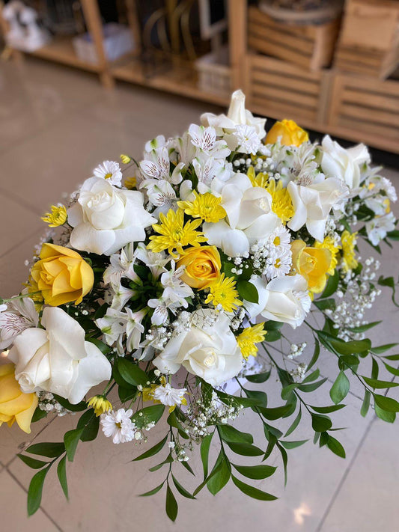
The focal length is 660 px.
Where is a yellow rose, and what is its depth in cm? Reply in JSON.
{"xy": [61, 275], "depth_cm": 70.6}
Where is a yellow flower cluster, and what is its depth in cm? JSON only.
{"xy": [251, 340], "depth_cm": 74.4}
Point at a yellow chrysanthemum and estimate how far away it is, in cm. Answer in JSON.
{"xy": [175, 233], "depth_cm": 72.1}
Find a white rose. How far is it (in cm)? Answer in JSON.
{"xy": [58, 358], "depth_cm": 69.3}
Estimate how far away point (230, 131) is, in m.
0.828
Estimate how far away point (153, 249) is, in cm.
72.2
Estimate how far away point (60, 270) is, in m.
0.708
